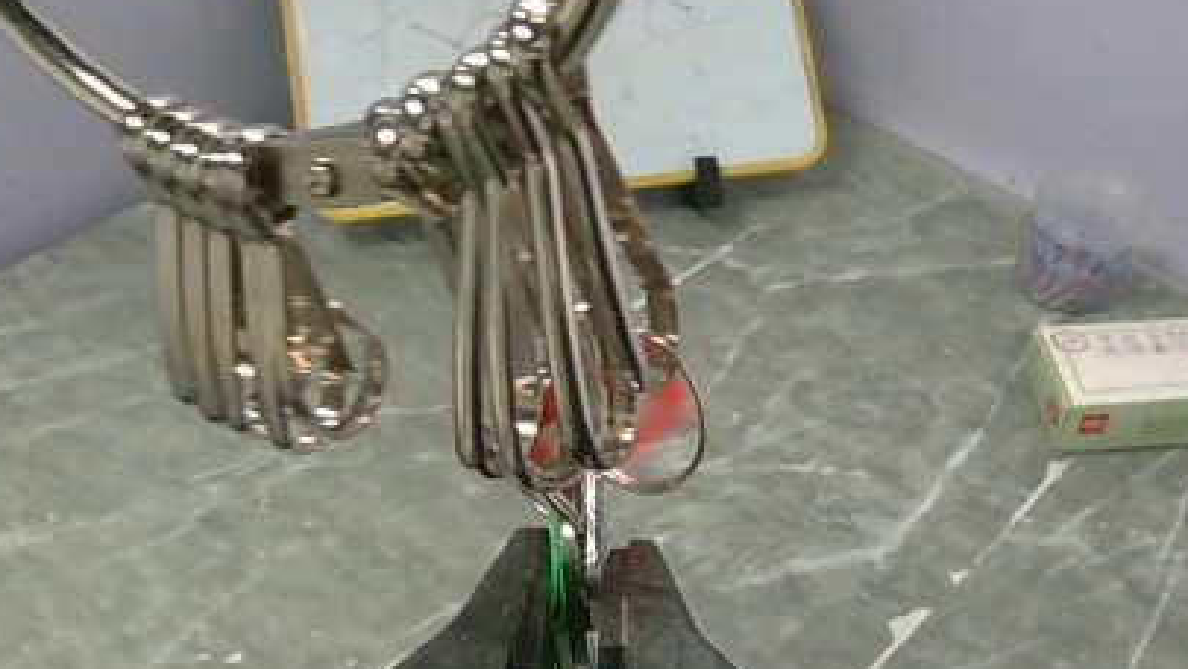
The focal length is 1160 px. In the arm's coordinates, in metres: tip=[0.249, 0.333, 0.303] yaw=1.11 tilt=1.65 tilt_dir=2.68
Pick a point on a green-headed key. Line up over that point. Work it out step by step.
Green-headed key: pixel (561, 576)
Where the gripper would land: (614, 550)
Offset right in the picture ~ -0.005 m
Offset up in the picture ~ -0.017 m
Picture right, in the arm's axes = (cos(yaw), sin(yaw)) = (cos(1.11), sin(1.11)) = (0.445, 0.896)
Picture up, in the arm's axes = (-sin(yaw), cos(yaw)) = (-0.896, 0.445)
Move = offset right * picture right + offset up * picture up = -0.005 * (0.445, 0.896) + (-0.017) * (-0.896, 0.445) = (0.013, -0.012) m
New position = tip + move = (0.249, 0.333) + (0.013, -0.012) = (0.262, 0.321) m
Length of the move = sqrt(0.013**2 + (-0.012)**2) = 0.018 m
Lined up before moving (within 0.02 m)? 0.018 < 0.02, so yes
